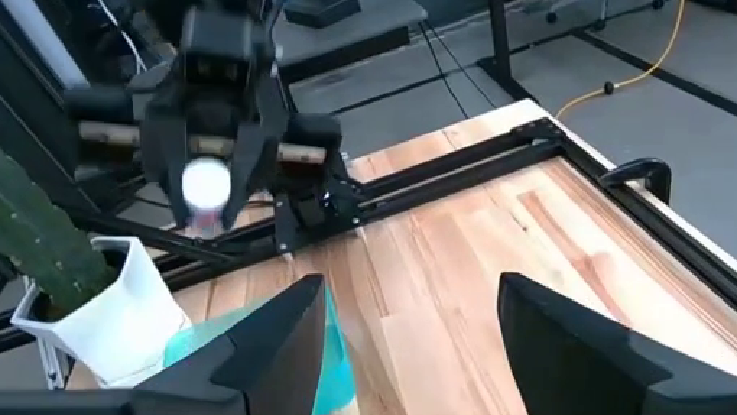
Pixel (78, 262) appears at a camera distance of 485mm.
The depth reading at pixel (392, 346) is 494mm.
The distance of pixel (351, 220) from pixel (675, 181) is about 1563mm.
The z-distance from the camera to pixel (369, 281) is 576mm.
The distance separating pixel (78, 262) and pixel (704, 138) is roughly 2153mm.
